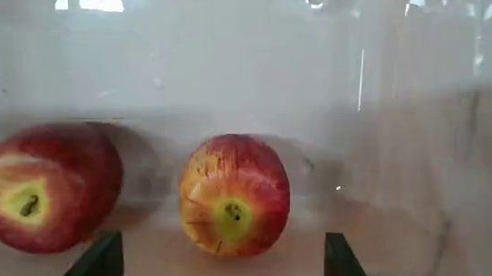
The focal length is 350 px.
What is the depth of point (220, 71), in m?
0.23
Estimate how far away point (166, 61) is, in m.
0.23
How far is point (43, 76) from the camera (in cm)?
23.9
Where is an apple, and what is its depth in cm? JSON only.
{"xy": [233, 193], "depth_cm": 18.3}
